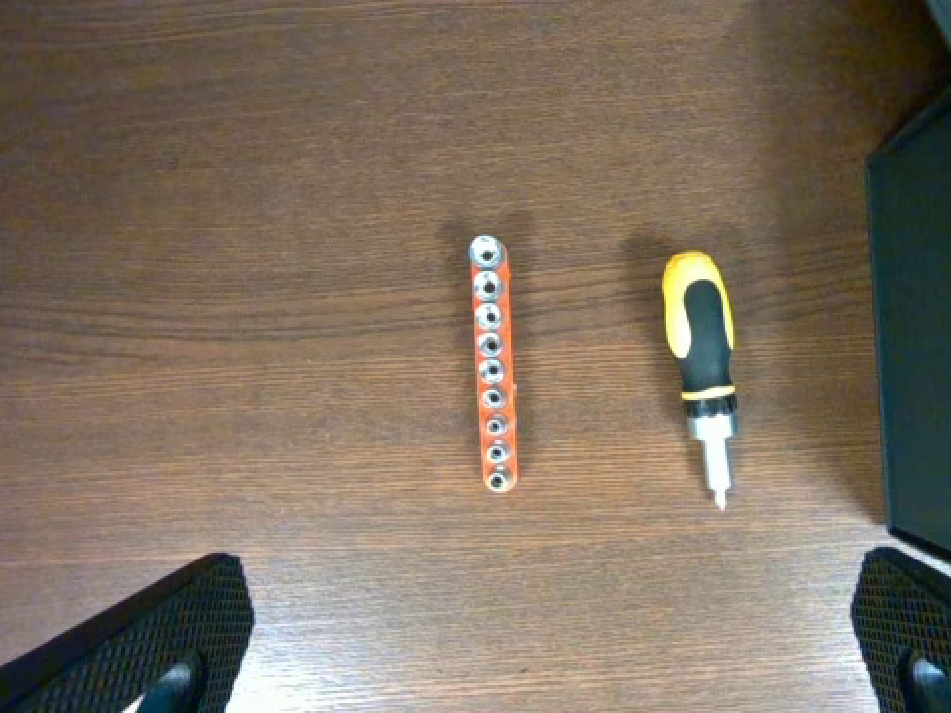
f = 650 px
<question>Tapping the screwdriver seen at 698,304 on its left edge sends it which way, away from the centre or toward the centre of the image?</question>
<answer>away from the centre</answer>
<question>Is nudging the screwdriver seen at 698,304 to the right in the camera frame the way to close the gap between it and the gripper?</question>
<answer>no</answer>
